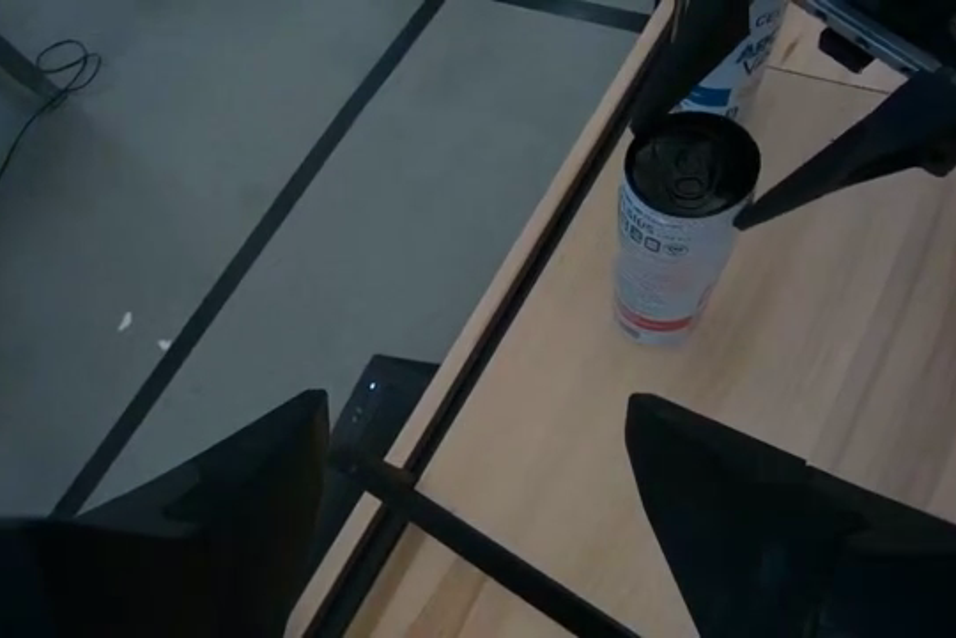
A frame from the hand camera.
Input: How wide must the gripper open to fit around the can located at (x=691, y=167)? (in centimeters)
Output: About 5.2 cm.
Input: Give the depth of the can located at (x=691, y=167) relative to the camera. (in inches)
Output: About 9.5 in.
